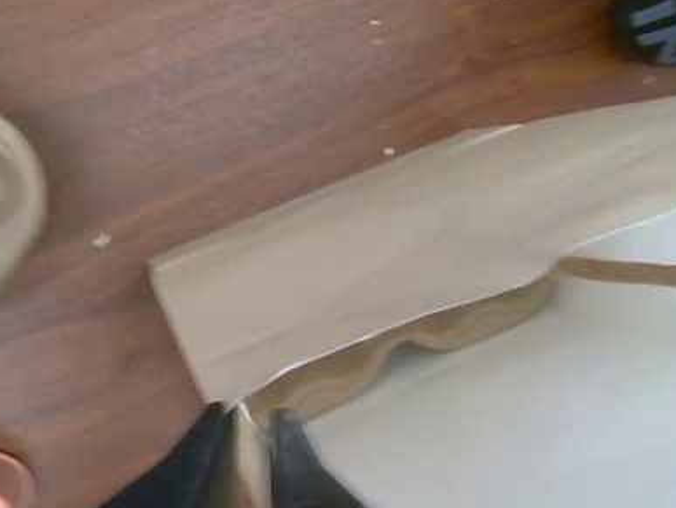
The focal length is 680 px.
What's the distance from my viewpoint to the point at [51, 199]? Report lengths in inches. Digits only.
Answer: 13.9
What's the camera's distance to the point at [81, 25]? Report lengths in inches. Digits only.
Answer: 13.8
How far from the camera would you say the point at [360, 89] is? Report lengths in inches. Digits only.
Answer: 15.9
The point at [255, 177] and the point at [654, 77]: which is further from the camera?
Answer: point at [654, 77]
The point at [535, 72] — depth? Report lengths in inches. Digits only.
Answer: 17.3
